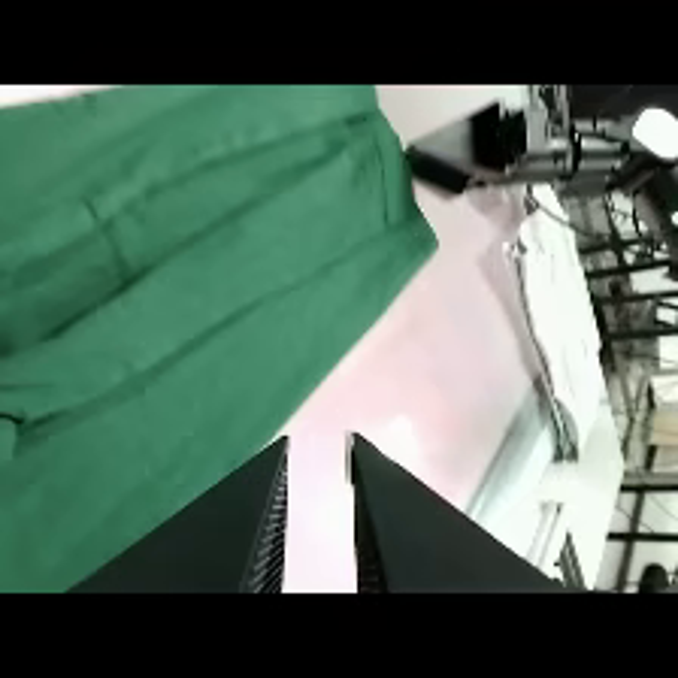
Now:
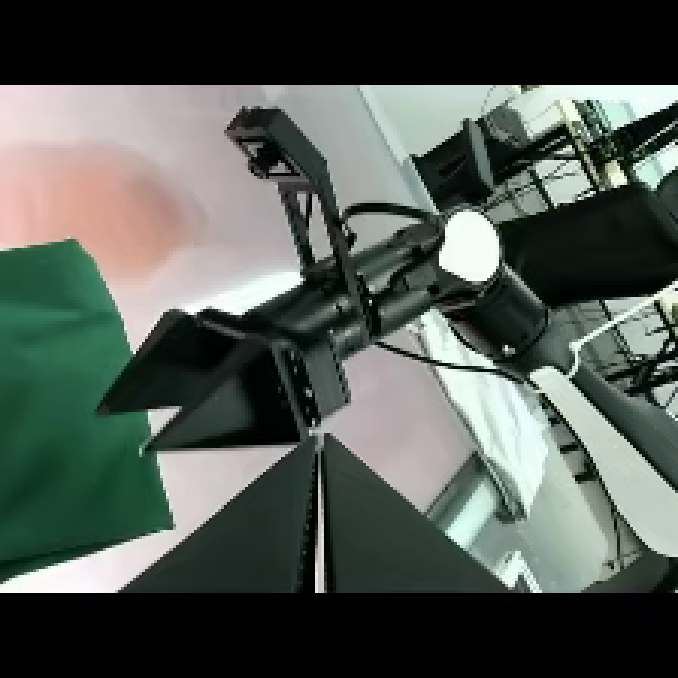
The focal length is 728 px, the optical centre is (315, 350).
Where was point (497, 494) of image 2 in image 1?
[556, 437]
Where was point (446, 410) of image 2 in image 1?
[528, 347]
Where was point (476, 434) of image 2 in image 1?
[551, 374]
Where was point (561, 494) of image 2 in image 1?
[600, 423]
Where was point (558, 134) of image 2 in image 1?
out of view
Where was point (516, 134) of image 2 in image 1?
out of view
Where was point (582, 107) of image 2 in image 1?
out of view
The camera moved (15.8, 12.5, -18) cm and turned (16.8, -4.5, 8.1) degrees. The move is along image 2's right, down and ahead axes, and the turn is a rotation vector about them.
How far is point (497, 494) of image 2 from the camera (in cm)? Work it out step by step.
In image 1: (556, 437)
Lens distortion: small
Without the rotation = (556, 437) rotated by (-16.8, 4.5, -8.1) degrees = (670, 630)
Parallax in x = 670 - 497 = 173 px
Pixels from centre = 670 - 315 = 355 px
Depth = (focal length * move right - pixels from centre * move ahead) / parallax = (728 * 15.8 - 355 * (-18)) / 173 = (11502.4 - (-6390)) / 173 = 17892.4 / 173 = 103.4 cm
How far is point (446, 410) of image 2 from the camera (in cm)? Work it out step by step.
In image 1: (528, 347)
Lens distortion: small
Without the rotation = (528, 347) rotated by (-16.8, 4.5, -8.1) degrees = (614, 532)
Parallax in x = 614 - 446 = 168 px
Pixels from centre = 614 - 315 = 299 px
Depth = (focal length * move right - pixels from centre * move ahead) / parallax = (728 * 15.8 - 299 * (-18)) / 168 = (11502.4 - (-5382)) / 168 = 16884.4 / 168 = 100.5 cm
